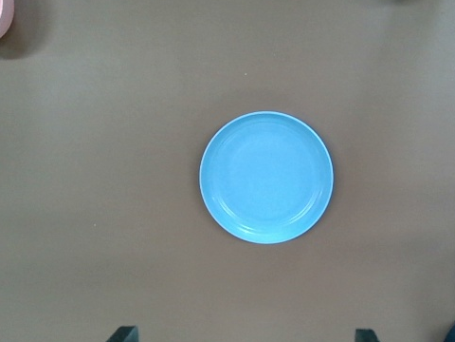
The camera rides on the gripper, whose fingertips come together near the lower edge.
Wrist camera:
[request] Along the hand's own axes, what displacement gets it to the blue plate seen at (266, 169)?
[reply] 0.3 centimeters right, 6.5 centimeters up, 40.8 centimeters forward
